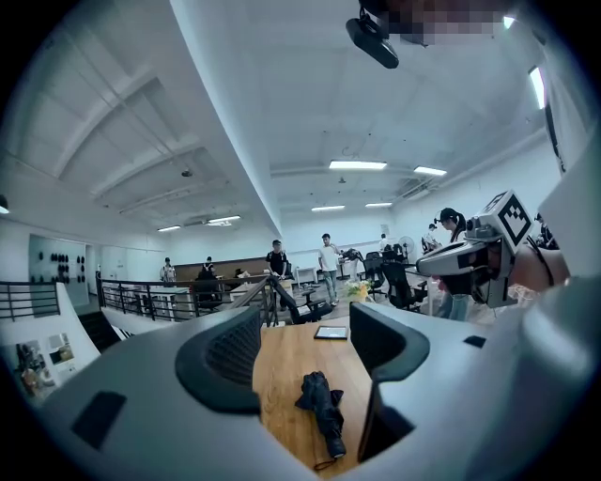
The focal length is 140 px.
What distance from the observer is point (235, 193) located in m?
4.077

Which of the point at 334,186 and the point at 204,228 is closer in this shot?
the point at 334,186

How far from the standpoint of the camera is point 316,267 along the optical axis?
18.961 feet

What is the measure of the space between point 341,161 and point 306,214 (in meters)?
3.628

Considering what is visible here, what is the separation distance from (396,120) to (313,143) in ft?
6.258

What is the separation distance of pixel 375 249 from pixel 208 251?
289.32 inches

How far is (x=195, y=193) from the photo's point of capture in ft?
11.884

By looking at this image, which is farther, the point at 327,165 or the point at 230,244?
the point at 230,244

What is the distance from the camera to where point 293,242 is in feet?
19.091

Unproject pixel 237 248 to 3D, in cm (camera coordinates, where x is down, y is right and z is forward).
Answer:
(42.9, -271.3, 566.0)

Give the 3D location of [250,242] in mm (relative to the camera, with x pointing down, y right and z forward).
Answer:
(190, -2154, 5754)

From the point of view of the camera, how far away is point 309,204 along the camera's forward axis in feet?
18.171

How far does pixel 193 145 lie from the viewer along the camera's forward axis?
2.015 meters

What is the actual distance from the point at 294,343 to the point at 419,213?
276.62 inches

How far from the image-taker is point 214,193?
3844 mm

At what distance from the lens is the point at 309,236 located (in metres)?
5.866

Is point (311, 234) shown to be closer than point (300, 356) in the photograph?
No
